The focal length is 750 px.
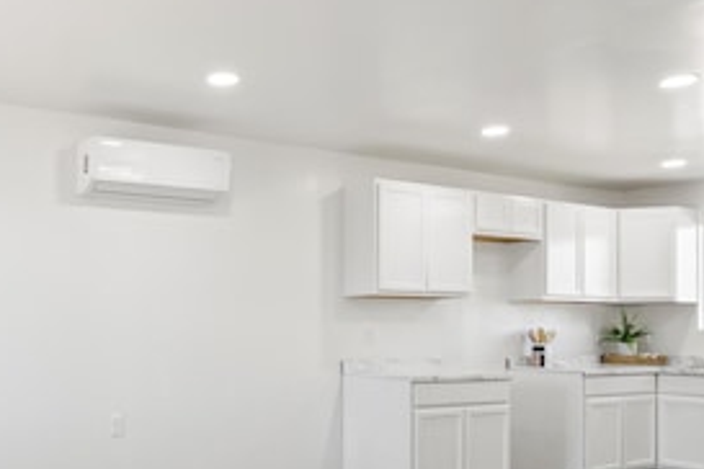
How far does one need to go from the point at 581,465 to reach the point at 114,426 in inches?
140

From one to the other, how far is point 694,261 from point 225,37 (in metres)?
5.23

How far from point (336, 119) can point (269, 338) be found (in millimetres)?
1457

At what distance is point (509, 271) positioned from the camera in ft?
22.0

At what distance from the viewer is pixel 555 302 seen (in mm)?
7040

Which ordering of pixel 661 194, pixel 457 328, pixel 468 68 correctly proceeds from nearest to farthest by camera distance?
pixel 468 68 → pixel 457 328 → pixel 661 194

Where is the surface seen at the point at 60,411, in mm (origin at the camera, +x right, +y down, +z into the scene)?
(-1624, 987, 3924)

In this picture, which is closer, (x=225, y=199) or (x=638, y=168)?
(x=225, y=199)

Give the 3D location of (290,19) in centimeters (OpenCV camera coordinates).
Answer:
(-28, -86, 318)

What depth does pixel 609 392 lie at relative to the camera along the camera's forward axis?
20.3 feet

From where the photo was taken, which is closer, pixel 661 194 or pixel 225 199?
pixel 225 199

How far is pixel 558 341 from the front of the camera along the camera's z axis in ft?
23.1

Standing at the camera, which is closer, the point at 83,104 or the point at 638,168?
the point at 83,104

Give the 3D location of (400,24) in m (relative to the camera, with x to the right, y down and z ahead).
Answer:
(0.16, -0.85, 3.34)

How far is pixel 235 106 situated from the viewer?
4310 millimetres

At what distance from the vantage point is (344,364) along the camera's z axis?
17.6 ft

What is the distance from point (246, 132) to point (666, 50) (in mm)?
2275

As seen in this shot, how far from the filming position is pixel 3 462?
3.68 m

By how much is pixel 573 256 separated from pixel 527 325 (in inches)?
26.5

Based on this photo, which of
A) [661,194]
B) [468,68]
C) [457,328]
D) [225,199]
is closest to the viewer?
[468,68]

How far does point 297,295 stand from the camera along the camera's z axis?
203 inches

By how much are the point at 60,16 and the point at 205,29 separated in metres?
0.60

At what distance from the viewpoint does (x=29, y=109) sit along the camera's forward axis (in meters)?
4.00
